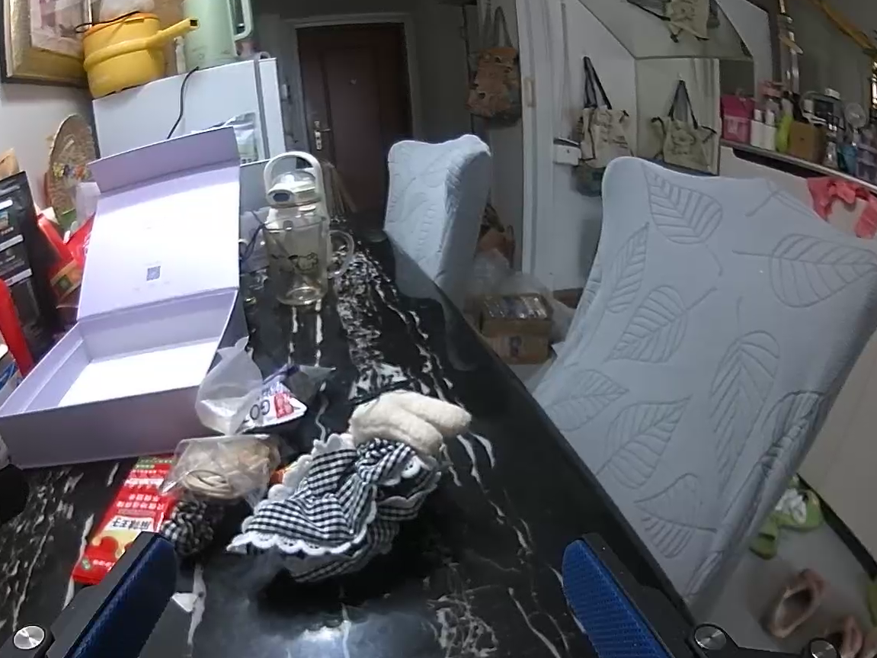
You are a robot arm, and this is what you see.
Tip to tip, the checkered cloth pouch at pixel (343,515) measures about 0.09 metres.
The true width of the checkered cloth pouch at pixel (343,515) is 0.06 metres.
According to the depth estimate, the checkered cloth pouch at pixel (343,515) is 0.24 metres from the camera.
